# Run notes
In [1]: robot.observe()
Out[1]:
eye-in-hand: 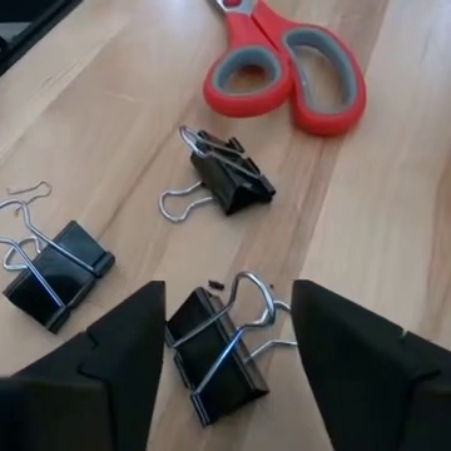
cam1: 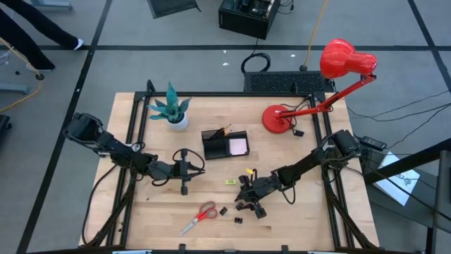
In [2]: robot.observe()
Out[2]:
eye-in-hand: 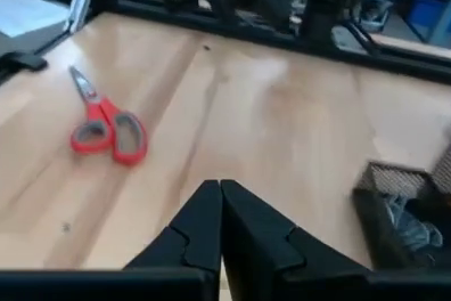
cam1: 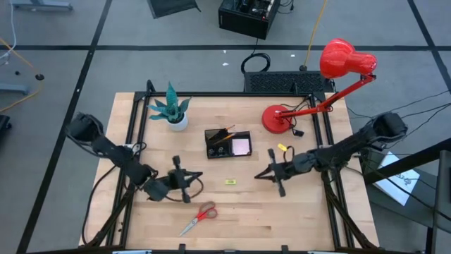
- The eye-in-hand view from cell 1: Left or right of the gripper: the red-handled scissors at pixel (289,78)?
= right
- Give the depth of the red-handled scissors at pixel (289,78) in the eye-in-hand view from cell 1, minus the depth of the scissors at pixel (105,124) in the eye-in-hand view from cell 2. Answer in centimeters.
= -18.0
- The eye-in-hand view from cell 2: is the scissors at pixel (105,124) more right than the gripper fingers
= no
